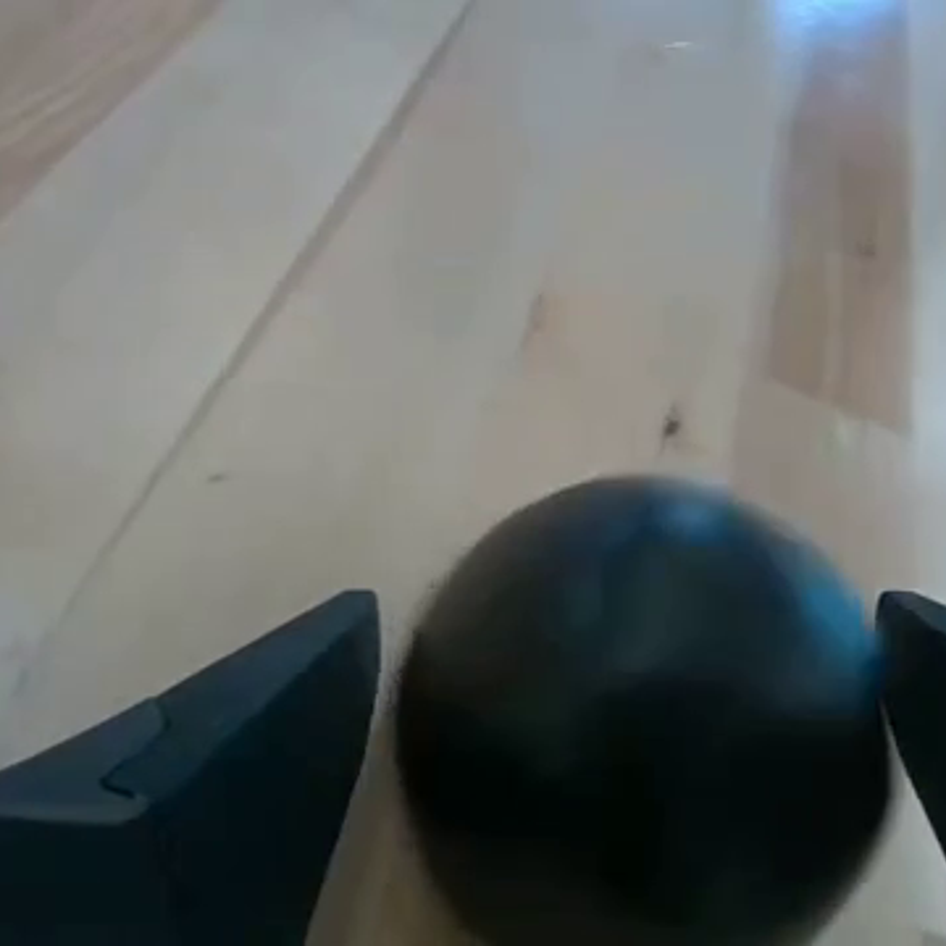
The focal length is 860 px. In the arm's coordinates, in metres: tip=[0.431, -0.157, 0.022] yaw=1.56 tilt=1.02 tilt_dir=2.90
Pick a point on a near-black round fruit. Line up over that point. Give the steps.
Near-black round fruit: pixel (645, 734)
Spot straight below the gripper: (644, 630)
Error right in the picture ~ -0.007 m
Error up in the picture ~ -0.019 m
Picture right, in the arm's axes = (cos(yaw), sin(yaw)) = (cos(1.56), sin(1.56)) = (0.011, 1.000)
Picture up, in the arm's axes = (-sin(yaw), cos(yaw)) = (-1.000, 0.011)
Move = error right * picture right + error up * picture up = -0.007 * (0.011, 1.000) + (-0.019) * (-1.000, 0.011) = (0.019, -0.007) m
New position = tip + move = (0.431, -0.157) + (0.019, -0.007) = (0.450, -0.164) m
Length of the move = sqrt(0.019**2 + (-0.007)**2) = 0.02025 m
Lined up to begin with (within 0.02 m)? 0.02025 >= 0.02, so no
